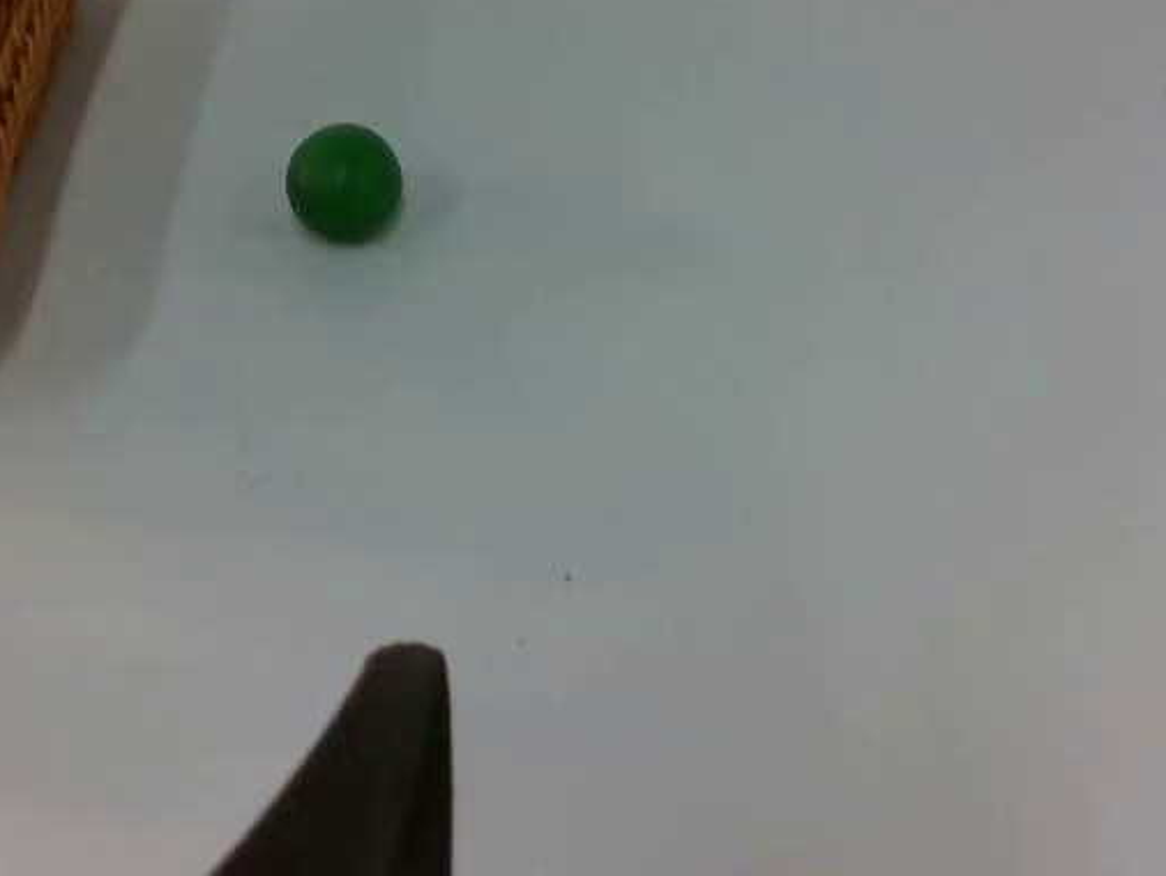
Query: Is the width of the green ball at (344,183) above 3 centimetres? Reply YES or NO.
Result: YES
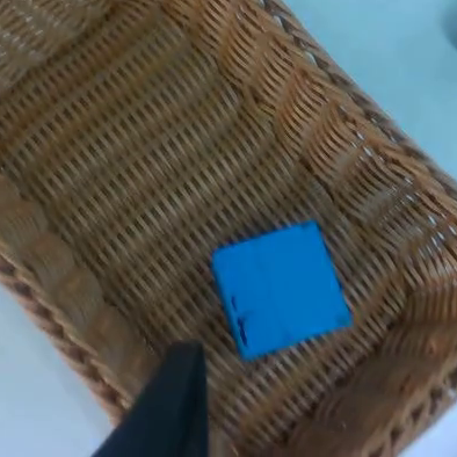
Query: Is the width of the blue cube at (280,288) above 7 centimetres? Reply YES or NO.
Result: NO
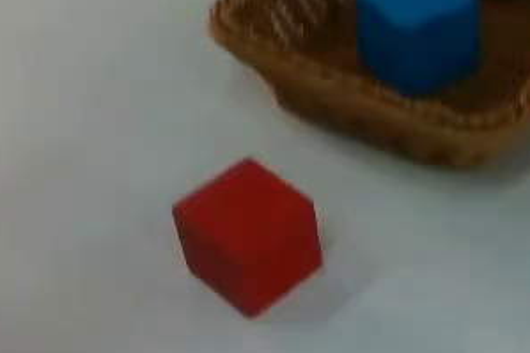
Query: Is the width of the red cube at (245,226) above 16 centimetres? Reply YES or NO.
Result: NO
